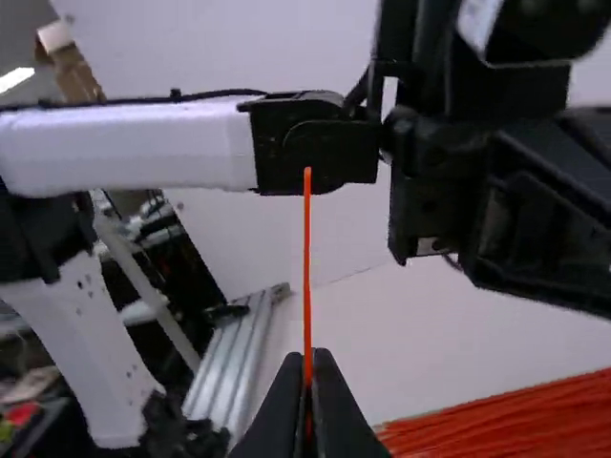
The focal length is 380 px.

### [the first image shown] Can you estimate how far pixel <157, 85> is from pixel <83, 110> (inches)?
20.4

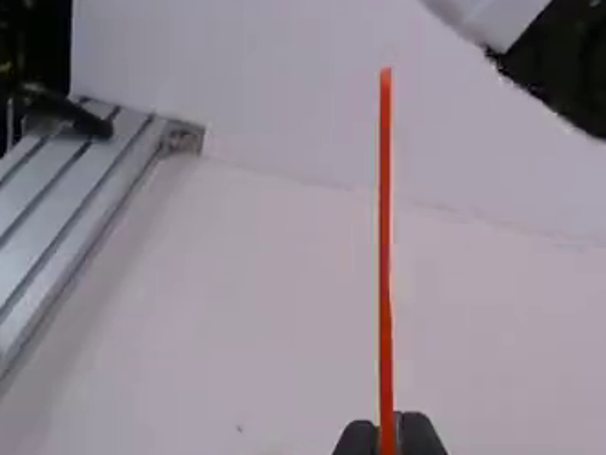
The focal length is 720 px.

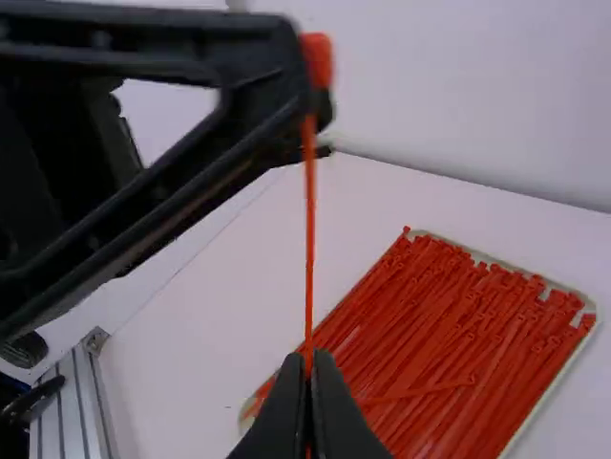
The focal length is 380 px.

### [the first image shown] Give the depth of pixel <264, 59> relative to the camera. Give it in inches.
27.0

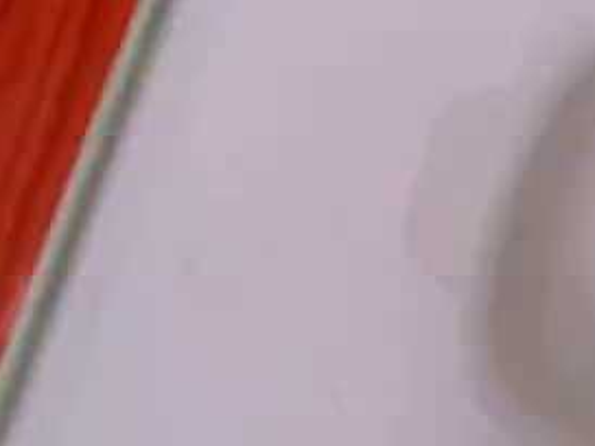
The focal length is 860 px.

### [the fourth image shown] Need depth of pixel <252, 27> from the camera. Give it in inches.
13.3

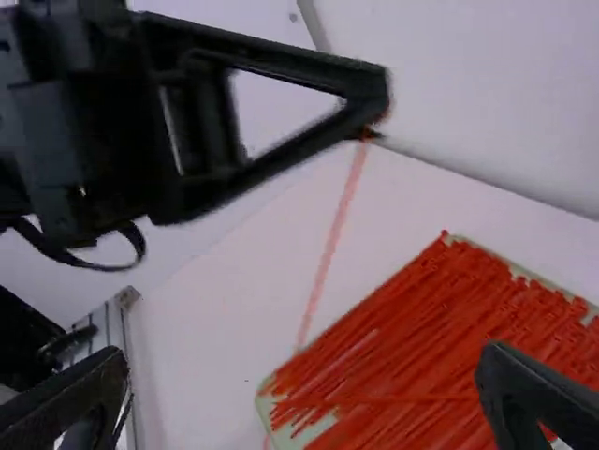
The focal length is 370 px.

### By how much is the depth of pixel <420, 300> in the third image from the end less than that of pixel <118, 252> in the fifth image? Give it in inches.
10.7

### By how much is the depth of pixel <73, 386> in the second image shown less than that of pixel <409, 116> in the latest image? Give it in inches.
5.7

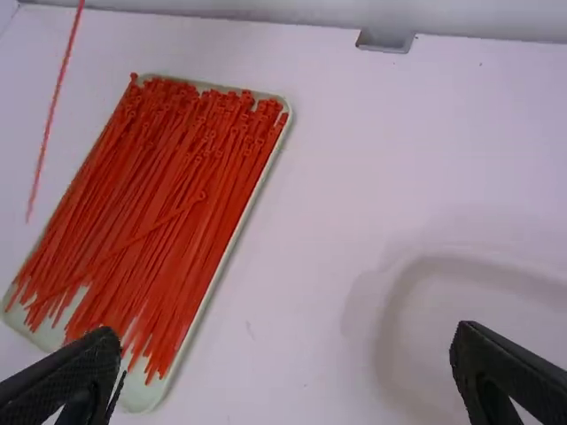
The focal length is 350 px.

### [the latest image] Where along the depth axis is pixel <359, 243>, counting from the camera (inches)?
13.3

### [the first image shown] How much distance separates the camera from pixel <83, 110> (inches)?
10.0

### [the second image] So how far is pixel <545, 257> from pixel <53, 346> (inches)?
20.9

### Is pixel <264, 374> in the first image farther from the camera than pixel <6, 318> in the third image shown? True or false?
true

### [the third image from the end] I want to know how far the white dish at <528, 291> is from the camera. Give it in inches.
11.1

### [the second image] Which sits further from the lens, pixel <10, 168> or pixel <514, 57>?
pixel <10, 168>

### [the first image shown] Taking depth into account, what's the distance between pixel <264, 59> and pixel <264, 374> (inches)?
22.6

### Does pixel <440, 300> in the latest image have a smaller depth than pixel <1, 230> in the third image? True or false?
false

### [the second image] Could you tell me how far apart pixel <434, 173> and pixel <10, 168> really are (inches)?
17.7

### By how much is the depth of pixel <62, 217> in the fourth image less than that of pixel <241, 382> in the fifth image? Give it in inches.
7.1

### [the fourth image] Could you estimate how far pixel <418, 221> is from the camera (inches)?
11.9

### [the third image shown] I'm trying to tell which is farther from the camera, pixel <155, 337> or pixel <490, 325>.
pixel <155, 337>

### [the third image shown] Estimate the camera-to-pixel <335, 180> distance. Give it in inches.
30.4

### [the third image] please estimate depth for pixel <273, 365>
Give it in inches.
20.8

